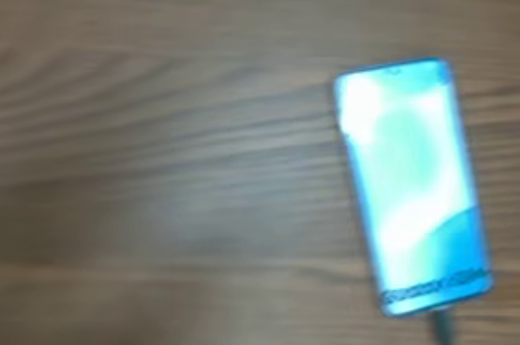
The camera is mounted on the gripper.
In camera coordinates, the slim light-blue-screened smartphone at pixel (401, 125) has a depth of 38 centimetres.
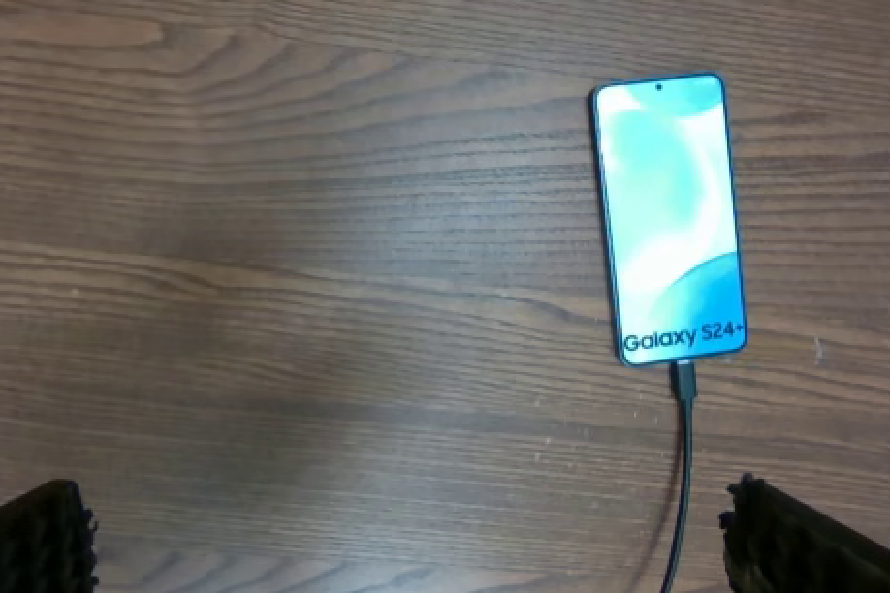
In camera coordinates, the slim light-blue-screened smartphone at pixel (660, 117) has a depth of 34 centimetres.
